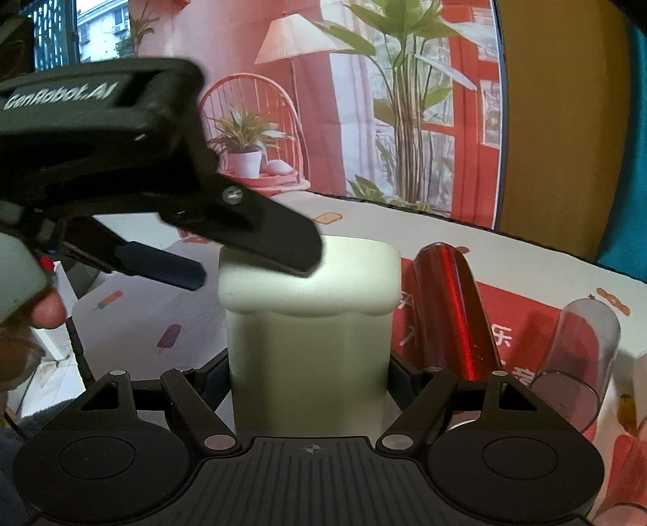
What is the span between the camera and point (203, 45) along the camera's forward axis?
60.0 cm

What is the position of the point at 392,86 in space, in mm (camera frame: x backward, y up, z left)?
(-503, 396, -149)

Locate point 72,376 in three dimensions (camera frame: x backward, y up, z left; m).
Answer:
(-0.235, -0.103, 0.271)

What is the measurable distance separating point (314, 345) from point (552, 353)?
16.5 centimetres

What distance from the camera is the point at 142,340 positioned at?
268 mm

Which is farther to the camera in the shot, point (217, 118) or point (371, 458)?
point (217, 118)

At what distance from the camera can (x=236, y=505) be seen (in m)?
0.038

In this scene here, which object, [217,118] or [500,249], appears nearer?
[500,249]

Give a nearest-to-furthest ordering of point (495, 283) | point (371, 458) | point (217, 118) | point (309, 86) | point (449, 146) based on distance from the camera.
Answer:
point (371, 458)
point (495, 283)
point (449, 146)
point (309, 86)
point (217, 118)

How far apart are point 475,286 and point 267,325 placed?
0.186m

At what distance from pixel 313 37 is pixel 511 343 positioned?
26.53 inches

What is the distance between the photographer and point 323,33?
0.482 meters

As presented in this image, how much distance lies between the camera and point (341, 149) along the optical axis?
2.128ft

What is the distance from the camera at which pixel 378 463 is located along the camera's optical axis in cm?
5.0

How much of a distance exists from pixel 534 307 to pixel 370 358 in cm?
24.5

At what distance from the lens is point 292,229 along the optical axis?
0.286 feet

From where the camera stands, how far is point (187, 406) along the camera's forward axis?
0.224 ft

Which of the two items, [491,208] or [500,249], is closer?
[500,249]

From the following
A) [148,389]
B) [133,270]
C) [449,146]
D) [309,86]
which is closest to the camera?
[148,389]

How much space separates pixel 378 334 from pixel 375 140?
1.975 ft

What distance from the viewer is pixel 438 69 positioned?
436 millimetres

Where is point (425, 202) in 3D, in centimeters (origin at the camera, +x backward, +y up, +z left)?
(-61.9, 17.6, -23.4)

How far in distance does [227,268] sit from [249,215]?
2.4 cm
